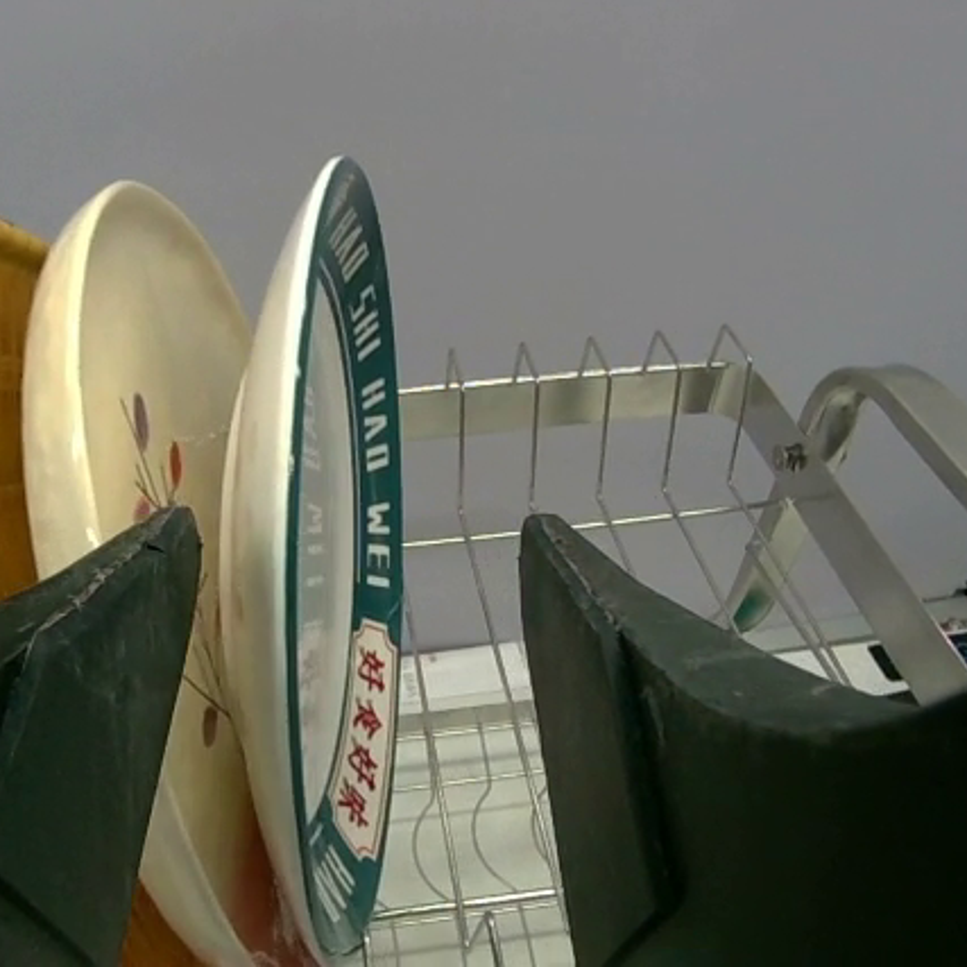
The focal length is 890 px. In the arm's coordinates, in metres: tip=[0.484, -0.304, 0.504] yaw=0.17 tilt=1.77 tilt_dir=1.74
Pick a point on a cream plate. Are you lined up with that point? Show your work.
Cream plate: at (139, 338)
Where the gripper would land, going straight down: (359, 890)
Offset right in the image ≈ -0.054 m
Offset up in the image ≈ 0.071 m
Image right, in the arm's axes = (cos(yaw), sin(yaw)) = (cos(0.17), sin(0.17)) = (0.986, 0.169)
Image up, in the arm's axes = (-sin(yaw), cos(yaw)) = (-0.169, 0.986)
Move = offset right * image right + offset up * image up = -0.054 * (0.986, 0.169) + 0.071 * (-0.169, 0.986) = (-0.065, 0.061) m
Target = tip + move = (0.484, -0.304) + (-0.065, 0.061) = (0.419, -0.243) m
Length of the move = sqrt((-0.065)^2 + 0.061^2) = 0.089 m
Lined up (within 0.02 m)? 0.089 >= 0.02, so no
